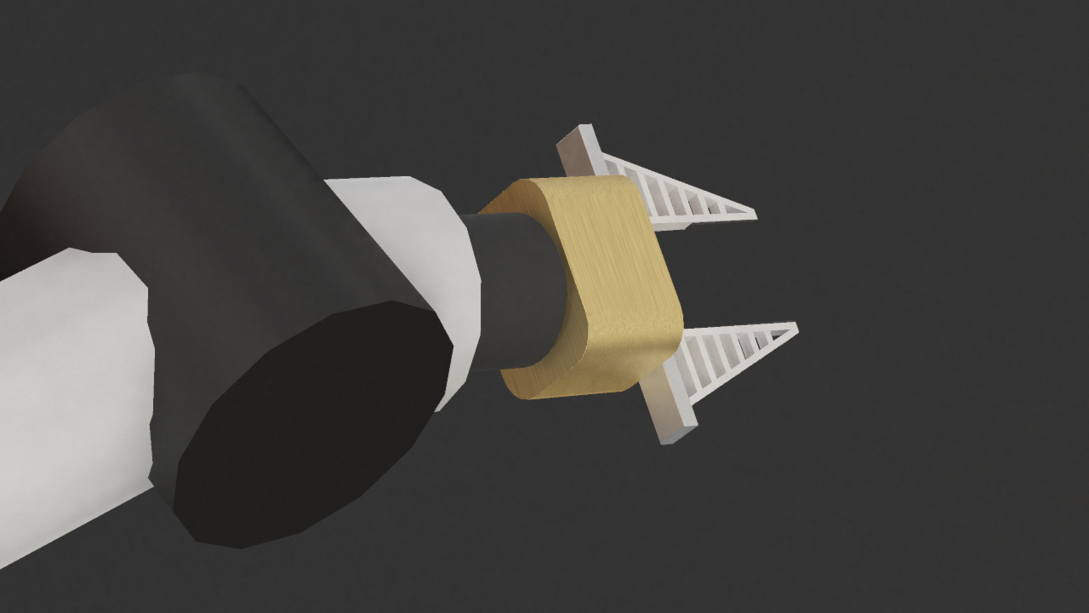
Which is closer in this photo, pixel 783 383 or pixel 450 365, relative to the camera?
pixel 450 365

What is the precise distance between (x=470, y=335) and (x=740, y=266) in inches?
47.11

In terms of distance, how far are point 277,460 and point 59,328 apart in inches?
3.06

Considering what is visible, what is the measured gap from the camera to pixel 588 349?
1.189 m

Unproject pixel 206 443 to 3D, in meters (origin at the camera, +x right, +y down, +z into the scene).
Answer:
(-0.096, 0.039, 1.085)

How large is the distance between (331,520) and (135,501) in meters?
0.118

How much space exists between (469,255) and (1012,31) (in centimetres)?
133.9

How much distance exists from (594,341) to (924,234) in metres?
1.182

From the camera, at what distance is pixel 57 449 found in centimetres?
107.5

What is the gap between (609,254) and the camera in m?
1.205

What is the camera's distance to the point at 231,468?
43.37 inches

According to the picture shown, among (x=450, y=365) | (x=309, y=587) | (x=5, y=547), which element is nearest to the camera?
(x=5, y=547)

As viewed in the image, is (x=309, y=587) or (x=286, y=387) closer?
(x=286, y=387)

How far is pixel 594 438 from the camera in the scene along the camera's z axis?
89.34 inches

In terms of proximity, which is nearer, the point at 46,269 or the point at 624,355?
the point at 46,269

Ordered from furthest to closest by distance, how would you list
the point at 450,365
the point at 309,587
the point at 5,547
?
the point at 309,587 > the point at 450,365 > the point at 5,547

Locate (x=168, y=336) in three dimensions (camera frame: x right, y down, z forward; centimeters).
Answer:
(-10.7, 0.9, 108.6)

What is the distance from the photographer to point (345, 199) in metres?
1.143

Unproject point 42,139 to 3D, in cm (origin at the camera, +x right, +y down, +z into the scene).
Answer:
(-31.8, -10.6, 241.9)

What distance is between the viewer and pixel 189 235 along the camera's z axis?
3.597 feet

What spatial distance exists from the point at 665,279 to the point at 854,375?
1.087 metres

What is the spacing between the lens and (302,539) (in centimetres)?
223.4

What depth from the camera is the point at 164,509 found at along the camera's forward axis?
7.381 feet
